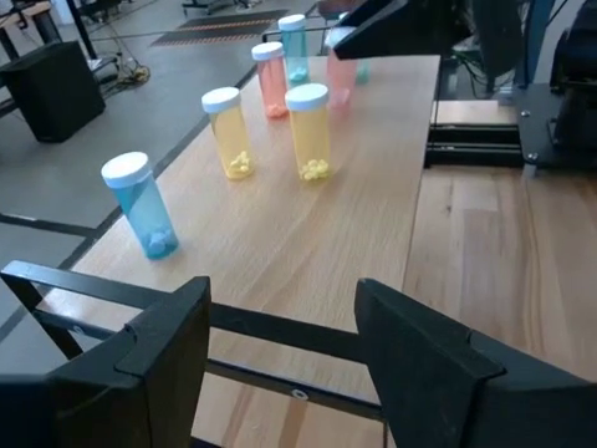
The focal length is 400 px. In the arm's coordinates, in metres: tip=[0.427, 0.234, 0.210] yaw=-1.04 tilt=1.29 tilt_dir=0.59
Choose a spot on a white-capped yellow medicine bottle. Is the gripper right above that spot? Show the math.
White-capped yellow medicine bottle: pixel (222, 98)
Going straight down, the gripper lands at: (320, 426)
Error right in the picture ~ -0.032 m
Error up in the picture ~ 0.187 m
Picture right, in the arm's axes = (cos(yaw), sin(yaw)) = (cos(-1.04), sin(-1.04)) = (0.506, -0.862)
Picture up, in the arm's axes = (-sin(yaw), cos(yaw)) = (0.862, 0.506)
Move = error right * picture right + error up * picture up = -0.032 * (0.506, -0.862) + 0.187 * (0.862, 0.506) = (0.145, 0.122) m
Goal = tip + move = (0.427, 0.234) + (0.145, 0.122) = (0.572, 0.356) m
Distance to move = sqrt(0.145**2 + 0.122**2) = 0.189 m
Lined up (within 0.02 m)? 0.189 >= 0.02, so no
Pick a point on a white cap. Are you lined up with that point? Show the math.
White cap: pixel (305, 97)
Going straight down, the gripper lands at: (320, 426)
Error right in the picture ~ 0.020 m (measured parallel to the ground, though from here the point appears left of the landing spot)
Error up in the picture ~ 0.161 m
Picture right, in the arm's axes = (cos(yaw), sin(yaw)) = (cos(-1.04), sin(-1.04)) = (0.506, -0.862)
Picture up, in the arm's axes = (-sin(yaw), cos(yaw)) = (0.862, 0.506)
Move = error right * picture right + error up * picture up = 0.020 * (0.506, -0.862) + 0.161 * (0.862, 0.506) = (0.149, 0.064) m
Goal = tip + move = (0.427, 0.234) + (0.149, 0.064) = (0.576, 0.298) m
Distance to move = sqrt(0.149**2 + 0.064**2) = 0.162 m
Lined up (within 0.02 m)? 0.162 >= 0.02, so no
